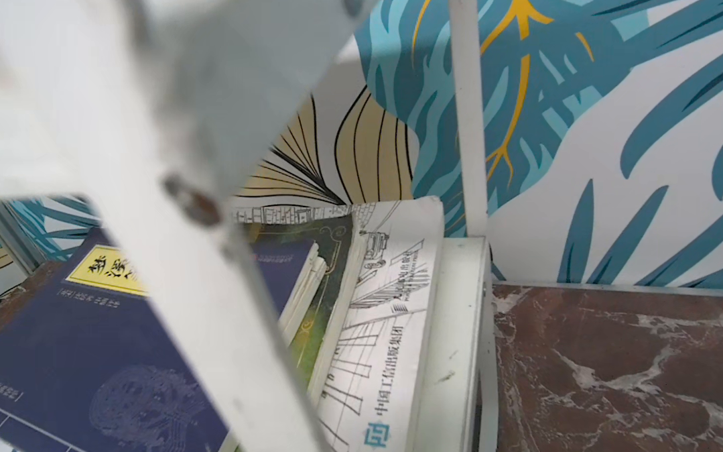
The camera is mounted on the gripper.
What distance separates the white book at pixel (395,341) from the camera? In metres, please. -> 0.209 metres.
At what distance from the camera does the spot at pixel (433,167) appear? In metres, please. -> 0.466 metres.
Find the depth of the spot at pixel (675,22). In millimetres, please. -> 361 millimetres.
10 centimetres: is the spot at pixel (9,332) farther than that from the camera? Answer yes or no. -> Yes.
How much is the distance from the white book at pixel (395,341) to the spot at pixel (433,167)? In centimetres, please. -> 28.2 centimetres.
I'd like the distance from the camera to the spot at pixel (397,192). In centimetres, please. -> 49.2 centimetres.
